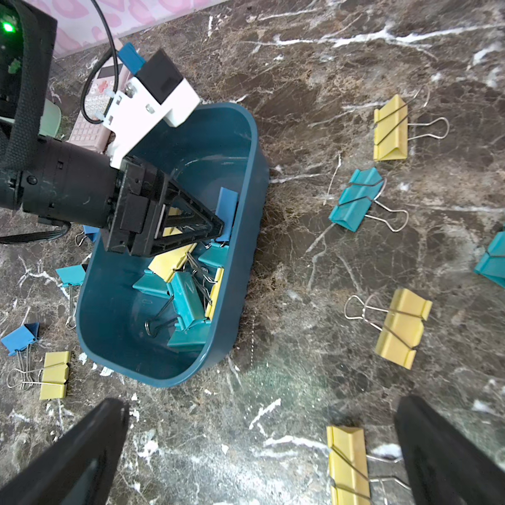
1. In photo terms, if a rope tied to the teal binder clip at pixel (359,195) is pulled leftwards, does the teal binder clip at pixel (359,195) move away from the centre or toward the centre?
Toward the centre.
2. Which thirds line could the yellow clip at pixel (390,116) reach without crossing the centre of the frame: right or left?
Right.
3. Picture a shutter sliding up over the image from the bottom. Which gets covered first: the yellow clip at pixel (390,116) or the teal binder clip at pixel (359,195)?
The teal binder clip.
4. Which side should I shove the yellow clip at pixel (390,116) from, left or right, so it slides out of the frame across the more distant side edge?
Right.
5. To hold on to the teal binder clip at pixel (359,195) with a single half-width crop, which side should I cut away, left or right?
Left.
